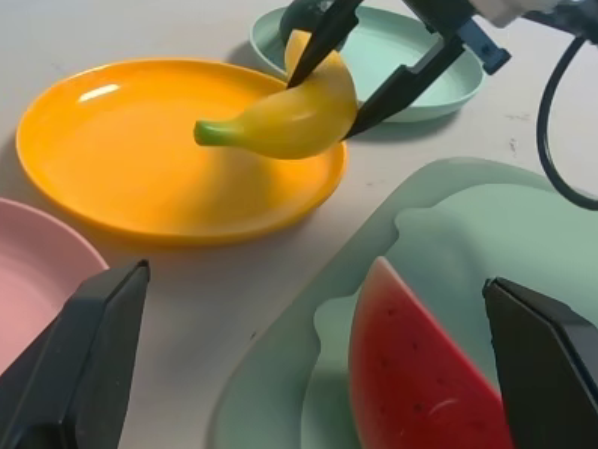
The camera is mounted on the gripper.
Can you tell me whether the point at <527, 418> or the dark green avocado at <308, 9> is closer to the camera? the point at <527, 418>
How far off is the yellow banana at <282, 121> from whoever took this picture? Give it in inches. 12.0 inches
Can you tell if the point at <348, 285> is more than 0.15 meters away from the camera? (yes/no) yes
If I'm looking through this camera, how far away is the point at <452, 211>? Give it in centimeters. 36.3 centimeters
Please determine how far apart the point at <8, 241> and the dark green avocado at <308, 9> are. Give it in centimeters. 29.6 centimeters
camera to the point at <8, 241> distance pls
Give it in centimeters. 26.4 centimeters
